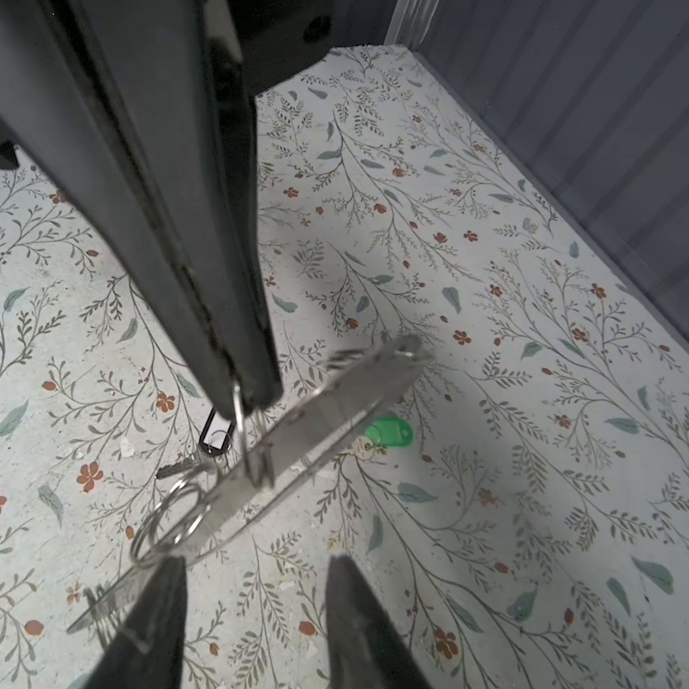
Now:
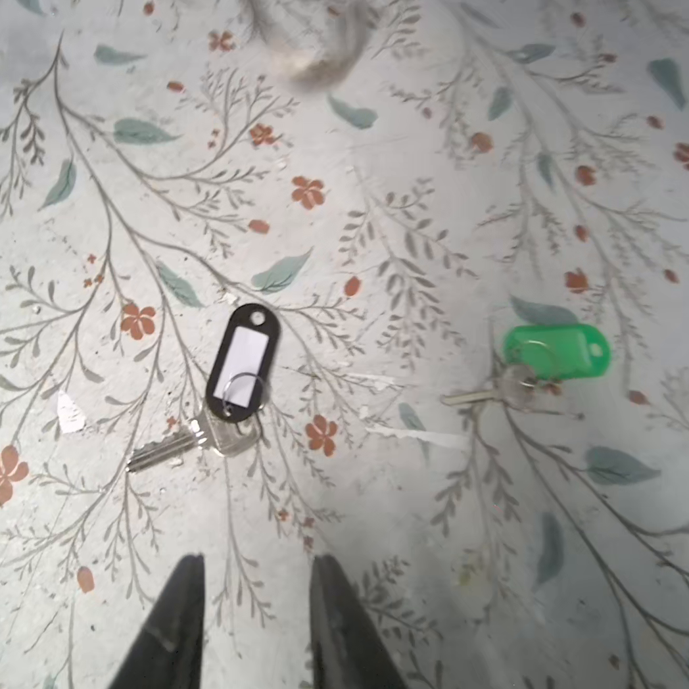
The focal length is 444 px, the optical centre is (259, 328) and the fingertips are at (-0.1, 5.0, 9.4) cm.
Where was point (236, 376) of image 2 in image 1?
[216, 431]
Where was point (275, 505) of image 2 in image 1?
[232, 501]
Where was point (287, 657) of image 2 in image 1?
[233, 579]
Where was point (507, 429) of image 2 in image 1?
[357, 470]
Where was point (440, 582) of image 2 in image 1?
[317, 546]
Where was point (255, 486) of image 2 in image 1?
[222, 490]
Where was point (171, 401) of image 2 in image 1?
[180, 444]
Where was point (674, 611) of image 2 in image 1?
[440, 570]
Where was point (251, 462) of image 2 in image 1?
[221, 478]
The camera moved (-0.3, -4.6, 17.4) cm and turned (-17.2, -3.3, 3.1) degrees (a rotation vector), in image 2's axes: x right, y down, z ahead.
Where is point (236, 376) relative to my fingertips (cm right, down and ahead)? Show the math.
Match in image 1: (216, 431)
Lens distortion: small, but non-square pixels can throw off triangulation
Depth ≈ 17.4 cm
Right of the camera = (x - centre x) · depth / focal length = (236 - 259) · 17.4 / 444 = -0.9 cm
Down from the camera = (y - centre y) · depth / focal length = (376 - 328) · 17.4 / 444 = 1.9 cm
From the fingertips = (right, down, depth) - fingertips = (-0.9, 1.9, 17.4) - (-0.1, 5.0, 9.4) = (-0.8, -3.1, 8.0) cm
Would the fingertips close on that exact spot? no
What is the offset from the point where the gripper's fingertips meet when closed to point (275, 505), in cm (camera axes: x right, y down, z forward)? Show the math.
Match in image 1: (232, 501)
Lens distortion: small
Corrected for the turn = (232, 501) rotated by (17.2, 3.3, -3.1) degrees = (264, 360)
Disparity in y = 360 - 505 = -145 px
Pixels from centre = 360 - 328 = 32 px
Depth = (focal length · move down - pixels from centre · move ahead) / disparity = (444 · (-4.6) - 32 · 17.4) / (-145) = (-2042.4 - 556.8) / (-145) = -2599.2 / (-145) = 17.9 cm
Right of the camera ≈ 0.6 cm
Down from the camera ≈ 6.7 cm
From the fingertips = (right, down, depth) - fingertips = (0.6, 6.7, 17.9) - (-0.1, 5.0, 9.4) = (0.7, 1.7, 8.5) cm
Would the fingertips close on that exact spot? no
